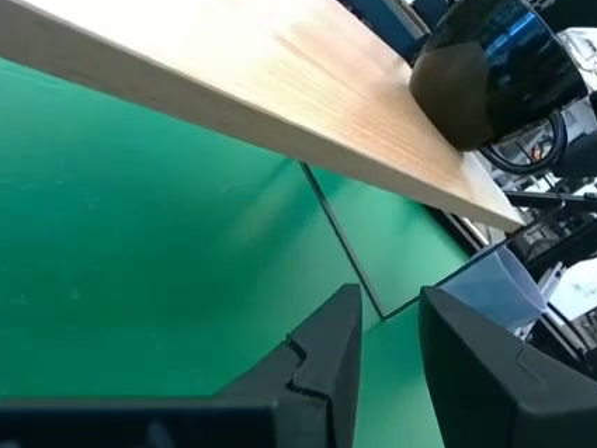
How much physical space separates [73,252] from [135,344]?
0.054m

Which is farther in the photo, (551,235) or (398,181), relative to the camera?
(551,235)

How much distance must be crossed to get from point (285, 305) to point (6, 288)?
162 millimetres

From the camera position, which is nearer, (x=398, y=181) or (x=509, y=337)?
(x=509, y=337)

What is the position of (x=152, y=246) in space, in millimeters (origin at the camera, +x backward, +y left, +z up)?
(-267, 81, -13)

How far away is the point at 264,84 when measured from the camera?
0.424 ft

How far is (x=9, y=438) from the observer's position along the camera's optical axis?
38mm

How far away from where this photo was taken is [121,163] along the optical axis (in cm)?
29.0

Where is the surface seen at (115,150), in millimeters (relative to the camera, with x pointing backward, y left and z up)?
(-294, 111, 45)

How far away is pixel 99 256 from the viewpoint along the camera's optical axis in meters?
0.240

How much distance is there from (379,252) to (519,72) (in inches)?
9.57

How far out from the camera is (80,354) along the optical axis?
0.663ft

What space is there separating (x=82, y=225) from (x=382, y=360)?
23.2 centimetres

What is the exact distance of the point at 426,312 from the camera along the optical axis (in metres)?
0.092

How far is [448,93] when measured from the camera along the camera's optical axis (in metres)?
0.296

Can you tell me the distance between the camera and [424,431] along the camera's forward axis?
331 mm

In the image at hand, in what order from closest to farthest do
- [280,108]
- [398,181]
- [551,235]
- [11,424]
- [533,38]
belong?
1. [11,424]
2. [280,108]
3. [398,181]
4. [533,38]
5. [551,235]

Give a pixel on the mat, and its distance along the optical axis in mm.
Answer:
(389, 333), 384 mm
